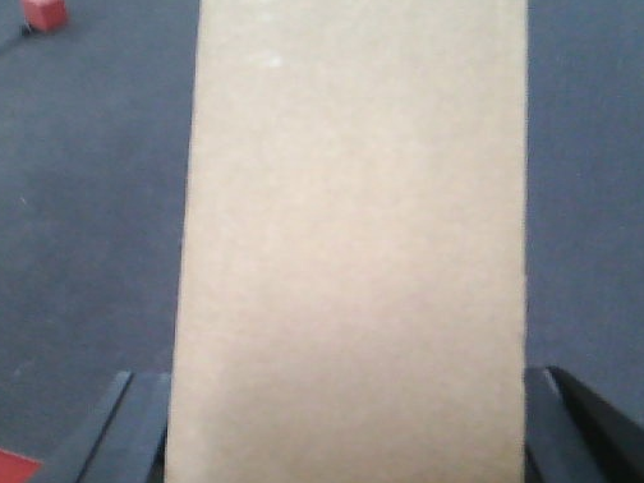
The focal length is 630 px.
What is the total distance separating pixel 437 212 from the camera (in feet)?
0.26

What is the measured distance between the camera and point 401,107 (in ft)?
0.27

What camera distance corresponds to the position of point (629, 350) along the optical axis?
381 millimetres

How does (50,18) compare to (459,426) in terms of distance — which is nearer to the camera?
(459,426)

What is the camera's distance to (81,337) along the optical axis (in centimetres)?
43.8

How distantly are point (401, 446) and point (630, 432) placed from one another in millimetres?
30

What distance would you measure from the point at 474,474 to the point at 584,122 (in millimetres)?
503

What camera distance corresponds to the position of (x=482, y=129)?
0.08m

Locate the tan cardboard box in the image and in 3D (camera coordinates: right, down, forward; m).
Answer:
(357, 184), at (0.005, -0.007, 0.081)

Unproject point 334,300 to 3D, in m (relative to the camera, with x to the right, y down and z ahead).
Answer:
(0.002, 0.008, 0.080)

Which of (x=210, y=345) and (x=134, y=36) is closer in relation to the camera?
(x=210, y=345)

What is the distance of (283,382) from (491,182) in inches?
1.45

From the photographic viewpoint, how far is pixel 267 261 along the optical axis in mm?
81

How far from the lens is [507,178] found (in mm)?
82

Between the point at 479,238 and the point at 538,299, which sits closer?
the point at 479,238

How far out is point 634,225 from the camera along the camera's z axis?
44.3 centimetres

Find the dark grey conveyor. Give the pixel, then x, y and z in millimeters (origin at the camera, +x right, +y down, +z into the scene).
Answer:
[51,210], at (-228, -26, 538)

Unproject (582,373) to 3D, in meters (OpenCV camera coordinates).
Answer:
(0.154, 0.079, 0.375)

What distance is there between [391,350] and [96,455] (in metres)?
0.04
